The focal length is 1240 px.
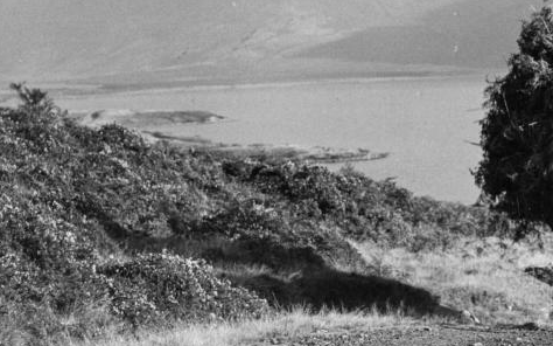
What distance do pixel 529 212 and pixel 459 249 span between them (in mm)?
11151

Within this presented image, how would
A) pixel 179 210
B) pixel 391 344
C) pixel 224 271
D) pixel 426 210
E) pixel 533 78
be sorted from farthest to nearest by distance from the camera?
1. pixel 426 210
2. pixel 179 210
3. pixel 224 271
4. pixel 533 78
5. pixel 391 344

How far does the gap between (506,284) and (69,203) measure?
8.33m

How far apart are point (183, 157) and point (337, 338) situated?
19.1 metres

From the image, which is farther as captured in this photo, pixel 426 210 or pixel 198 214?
pixel 426 210

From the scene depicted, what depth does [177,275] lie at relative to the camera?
16.0 metres

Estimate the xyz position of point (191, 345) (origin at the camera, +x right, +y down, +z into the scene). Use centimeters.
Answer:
(-78, 160, 1170)

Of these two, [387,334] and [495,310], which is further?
[495,310]

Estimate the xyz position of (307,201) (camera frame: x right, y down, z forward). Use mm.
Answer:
(724, 667, 29007)

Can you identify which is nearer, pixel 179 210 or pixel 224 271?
pixel 224 271

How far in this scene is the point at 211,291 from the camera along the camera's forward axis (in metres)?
16.2

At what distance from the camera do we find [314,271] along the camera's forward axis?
70.7 feet

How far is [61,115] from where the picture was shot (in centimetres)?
3202

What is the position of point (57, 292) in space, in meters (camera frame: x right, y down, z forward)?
(-2.41, 1.32, 14.07)

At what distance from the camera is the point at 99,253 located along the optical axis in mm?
18182

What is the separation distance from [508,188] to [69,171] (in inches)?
341

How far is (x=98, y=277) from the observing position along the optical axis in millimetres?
15048

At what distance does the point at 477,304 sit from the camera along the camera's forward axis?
863 inches

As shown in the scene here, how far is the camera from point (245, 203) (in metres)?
25.8

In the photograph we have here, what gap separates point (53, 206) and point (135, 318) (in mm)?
6289

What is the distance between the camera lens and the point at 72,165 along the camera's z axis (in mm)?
23617

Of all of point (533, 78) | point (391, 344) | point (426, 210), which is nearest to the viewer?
point (391, 344)

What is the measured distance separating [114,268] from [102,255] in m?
1.99
